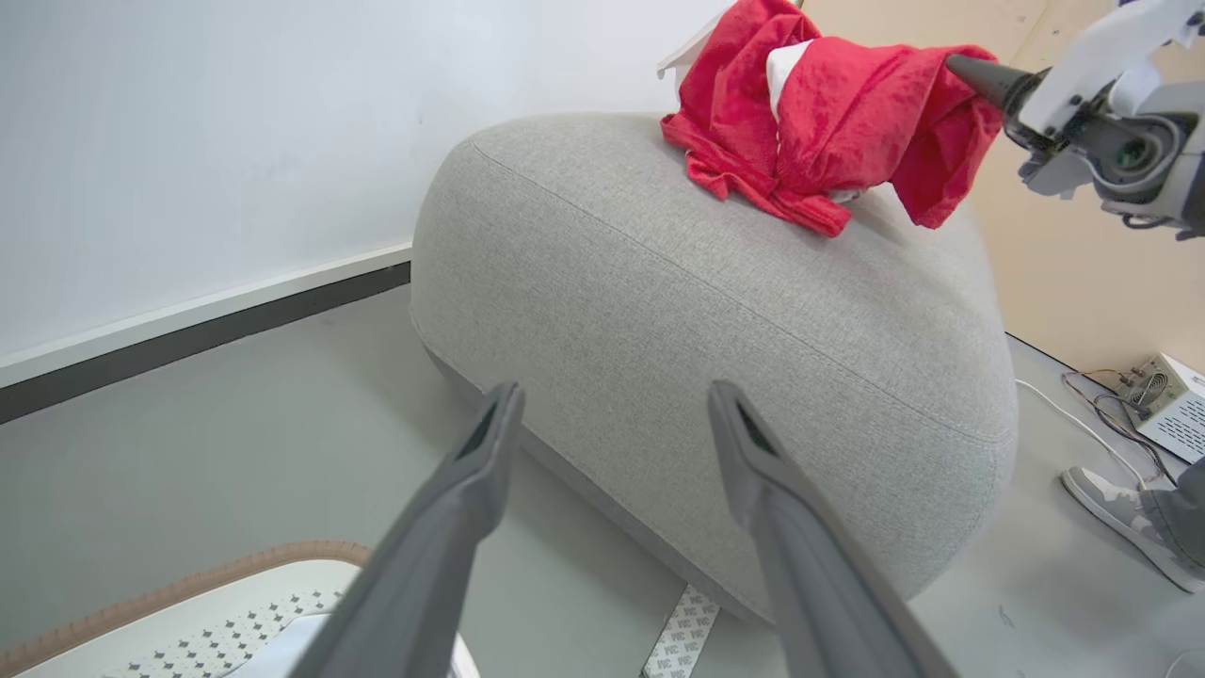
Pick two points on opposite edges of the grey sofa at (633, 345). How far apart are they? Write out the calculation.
Actual size ≈ 52.5 cm
Edges: (412, 281), (1014, 457)
Size in pixels = √((1014 − 412)² + (457 − 281)²) = 627 px
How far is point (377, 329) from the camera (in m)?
0.659
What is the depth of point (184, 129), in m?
0.415
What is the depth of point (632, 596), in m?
0.474
